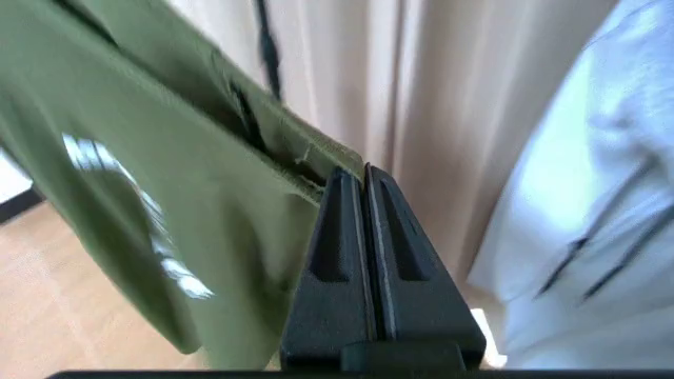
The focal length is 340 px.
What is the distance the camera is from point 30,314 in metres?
1.166

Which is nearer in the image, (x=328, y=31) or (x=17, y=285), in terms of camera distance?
(x=328, y=31)

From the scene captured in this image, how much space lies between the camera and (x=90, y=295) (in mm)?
1196

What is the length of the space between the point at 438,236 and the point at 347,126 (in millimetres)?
341

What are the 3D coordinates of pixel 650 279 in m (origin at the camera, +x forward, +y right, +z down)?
(0.286, 0.267, 0.075)

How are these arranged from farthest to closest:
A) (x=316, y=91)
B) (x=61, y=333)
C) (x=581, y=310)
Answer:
(x=61, y=333), (x=316, y=91), (x=581, y=310)

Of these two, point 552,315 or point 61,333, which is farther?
point 61,333

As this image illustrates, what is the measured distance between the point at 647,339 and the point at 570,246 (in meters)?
0.109

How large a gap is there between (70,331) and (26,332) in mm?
152

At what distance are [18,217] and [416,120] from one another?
175.8 cm

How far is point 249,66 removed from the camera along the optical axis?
906mm

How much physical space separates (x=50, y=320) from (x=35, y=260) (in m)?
0.313

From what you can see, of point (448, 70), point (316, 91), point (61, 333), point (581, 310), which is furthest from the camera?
point (61, 333)

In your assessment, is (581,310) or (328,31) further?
(328,31)

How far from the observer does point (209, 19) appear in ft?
2.725

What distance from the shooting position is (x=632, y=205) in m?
0.295

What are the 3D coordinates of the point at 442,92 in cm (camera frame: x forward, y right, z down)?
(58.1, 18.3, -16.9)

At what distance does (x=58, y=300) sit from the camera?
1.190 meters

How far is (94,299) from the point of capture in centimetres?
118.5

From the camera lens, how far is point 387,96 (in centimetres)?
65.8

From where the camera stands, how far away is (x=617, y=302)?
0.322m

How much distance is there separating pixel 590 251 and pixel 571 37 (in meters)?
0.253

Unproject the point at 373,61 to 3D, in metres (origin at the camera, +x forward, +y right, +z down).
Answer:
(0.621, 0.068, -0.236)
